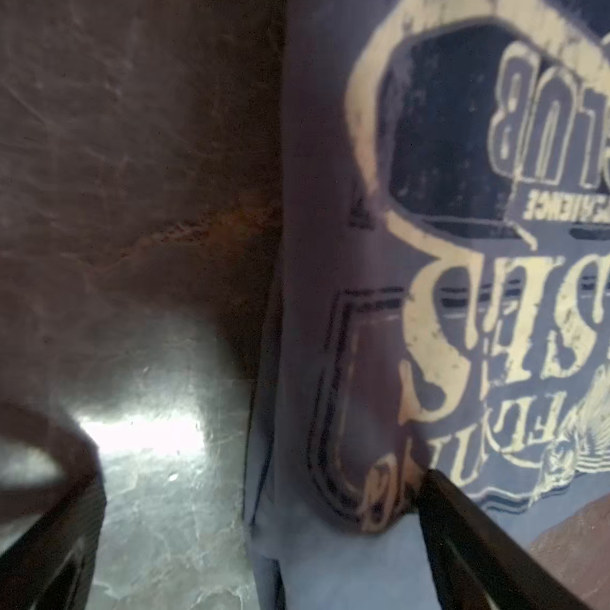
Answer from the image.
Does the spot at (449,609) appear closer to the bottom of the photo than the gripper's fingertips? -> Yes.
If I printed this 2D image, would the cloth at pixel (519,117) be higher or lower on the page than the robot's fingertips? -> The cloth at pixel (519,117) is higher in the 2D image.
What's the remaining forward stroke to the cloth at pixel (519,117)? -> In the gripper's forward direction, the gap from the tips to the cloth at pixel (519,117) measures 2.7 centimetres.
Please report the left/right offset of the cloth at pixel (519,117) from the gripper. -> With respect to the gripper tips, the lateral displacement of the cloth at pixel (519,117) is 6.0 centimetres right.
